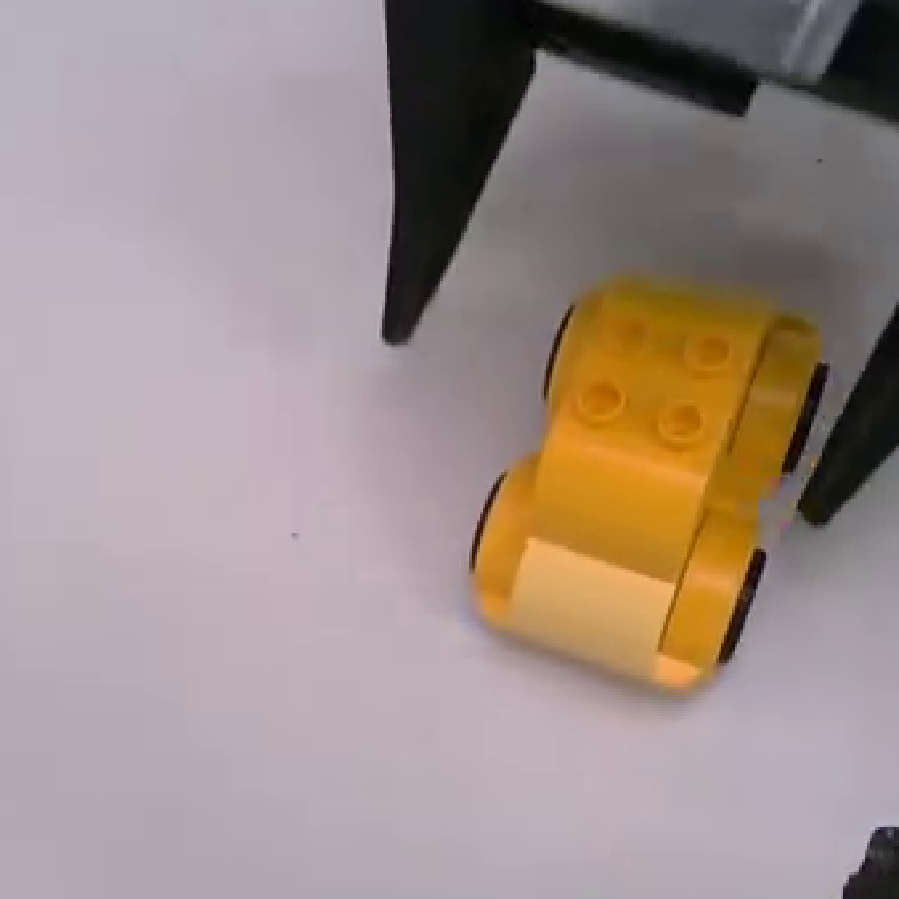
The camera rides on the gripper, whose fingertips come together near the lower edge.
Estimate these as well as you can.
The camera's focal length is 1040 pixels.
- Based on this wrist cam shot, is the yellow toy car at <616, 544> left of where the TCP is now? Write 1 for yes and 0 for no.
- 0
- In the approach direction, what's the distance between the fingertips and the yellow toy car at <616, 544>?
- 0.114 m along the approach axis.
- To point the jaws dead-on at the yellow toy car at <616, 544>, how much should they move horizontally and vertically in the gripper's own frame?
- Move 0.056 m to the right and 0.025 m down.
